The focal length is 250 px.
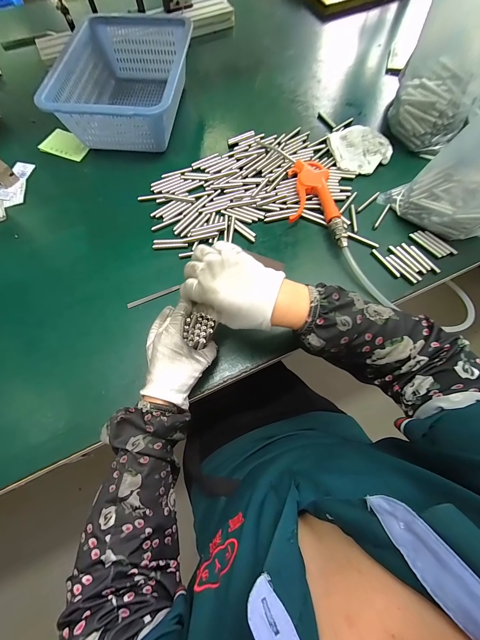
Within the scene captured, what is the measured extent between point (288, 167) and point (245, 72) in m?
0.361

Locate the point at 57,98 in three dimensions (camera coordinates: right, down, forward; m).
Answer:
(-0.326, -0.395, 0.454)

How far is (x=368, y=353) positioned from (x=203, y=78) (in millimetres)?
732

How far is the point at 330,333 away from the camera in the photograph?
0.252 metres

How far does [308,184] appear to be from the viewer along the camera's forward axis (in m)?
0.442

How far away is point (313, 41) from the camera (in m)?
0.680

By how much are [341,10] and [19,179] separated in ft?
3.084

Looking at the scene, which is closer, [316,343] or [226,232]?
[316,343]

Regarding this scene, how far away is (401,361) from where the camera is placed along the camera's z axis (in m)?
0.264

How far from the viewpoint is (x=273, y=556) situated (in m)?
0.177

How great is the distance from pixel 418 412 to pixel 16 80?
110.1cm

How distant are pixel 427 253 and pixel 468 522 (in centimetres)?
37.9

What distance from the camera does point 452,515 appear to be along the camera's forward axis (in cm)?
15.2

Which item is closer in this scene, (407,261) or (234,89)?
(407,261)

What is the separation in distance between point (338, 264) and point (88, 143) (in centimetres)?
52.7

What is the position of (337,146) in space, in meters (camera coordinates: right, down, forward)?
(0.186, -0.330, 0.484)

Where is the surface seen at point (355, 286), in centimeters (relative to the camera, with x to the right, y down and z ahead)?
(17.7, -5.1, 38.9)

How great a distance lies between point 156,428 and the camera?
269mm

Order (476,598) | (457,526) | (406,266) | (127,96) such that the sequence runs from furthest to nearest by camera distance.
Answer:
(127,96) > (406,266) > (457,526) > (476,598)

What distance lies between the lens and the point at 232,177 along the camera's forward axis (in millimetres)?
472

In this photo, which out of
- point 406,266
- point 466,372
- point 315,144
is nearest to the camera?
point 466,372

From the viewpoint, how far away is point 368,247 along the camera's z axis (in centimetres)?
41.1

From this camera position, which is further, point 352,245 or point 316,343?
point 352,245
